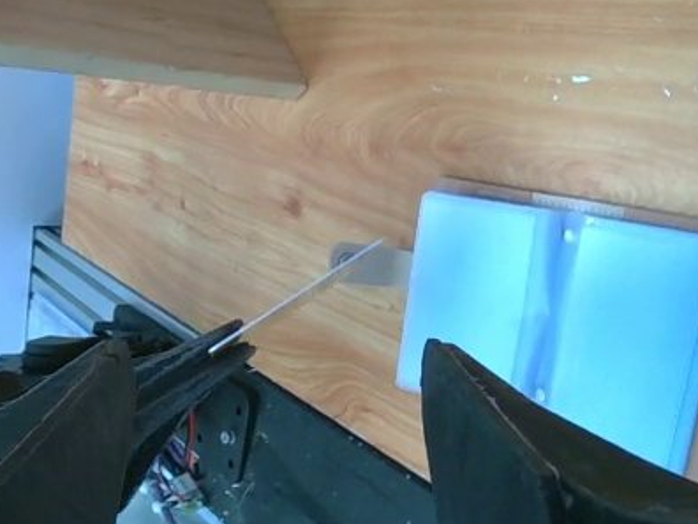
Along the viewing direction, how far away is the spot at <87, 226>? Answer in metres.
The spot at <87, 226> sits about 0.692 m away.

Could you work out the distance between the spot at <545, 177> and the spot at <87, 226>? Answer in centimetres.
Around 48.0 cm, point to point.

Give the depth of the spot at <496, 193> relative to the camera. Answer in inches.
Looks like 14.4 in.

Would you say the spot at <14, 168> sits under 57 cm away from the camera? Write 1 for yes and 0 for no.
0

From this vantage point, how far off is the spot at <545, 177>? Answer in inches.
The spot at <545, 177> sits about 13.7 in away.

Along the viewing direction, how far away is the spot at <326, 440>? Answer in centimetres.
That's 45.6 cm.

